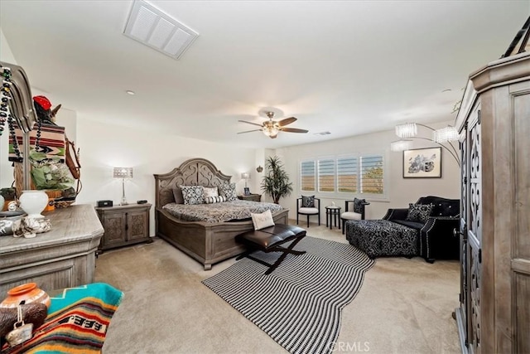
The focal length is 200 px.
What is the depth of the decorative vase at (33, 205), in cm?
95.6
